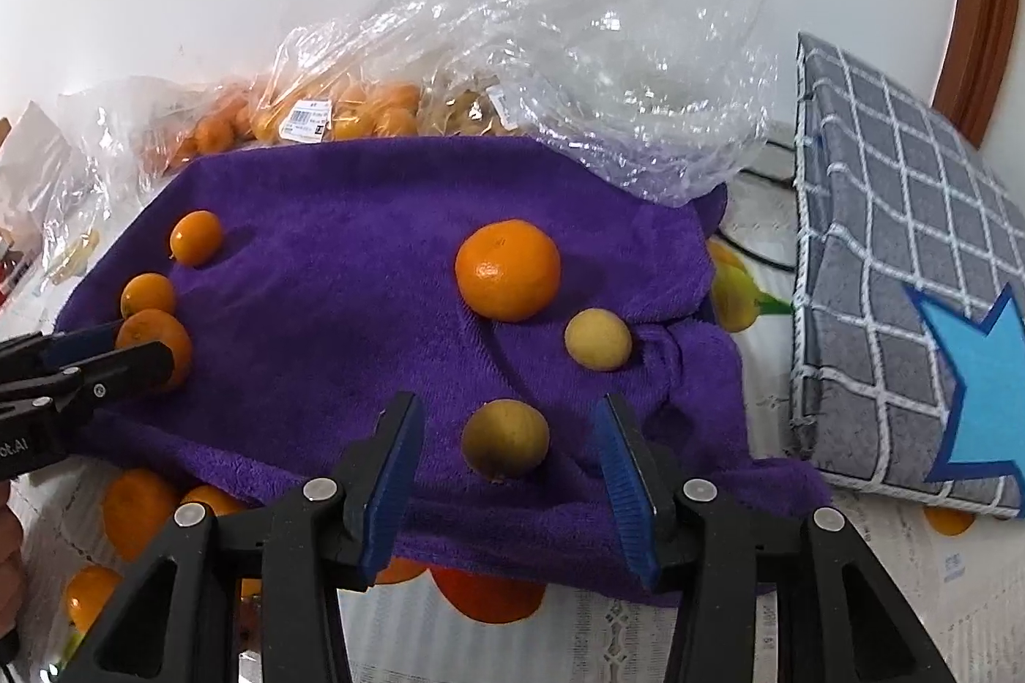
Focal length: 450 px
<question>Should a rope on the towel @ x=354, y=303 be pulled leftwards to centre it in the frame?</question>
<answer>No</answer>
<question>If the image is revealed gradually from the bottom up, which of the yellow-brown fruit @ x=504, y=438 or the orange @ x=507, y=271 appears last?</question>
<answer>The orange</answer>
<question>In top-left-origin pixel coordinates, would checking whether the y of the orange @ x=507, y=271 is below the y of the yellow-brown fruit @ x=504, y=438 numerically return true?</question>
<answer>Yes</answer>
